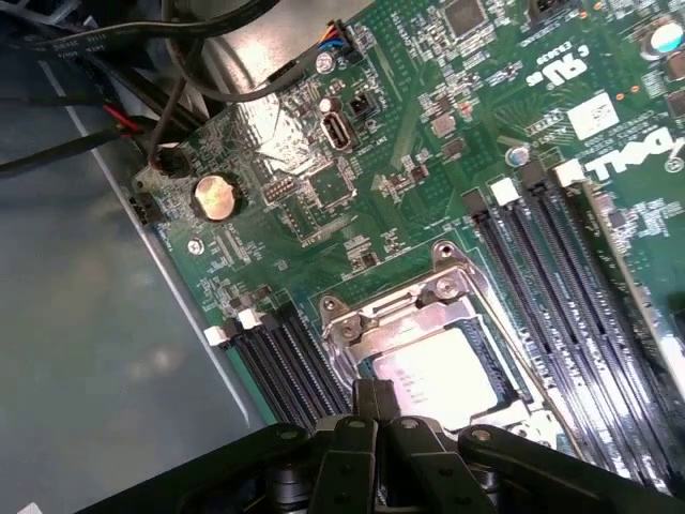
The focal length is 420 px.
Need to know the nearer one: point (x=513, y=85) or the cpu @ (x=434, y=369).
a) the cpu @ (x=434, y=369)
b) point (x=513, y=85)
b)
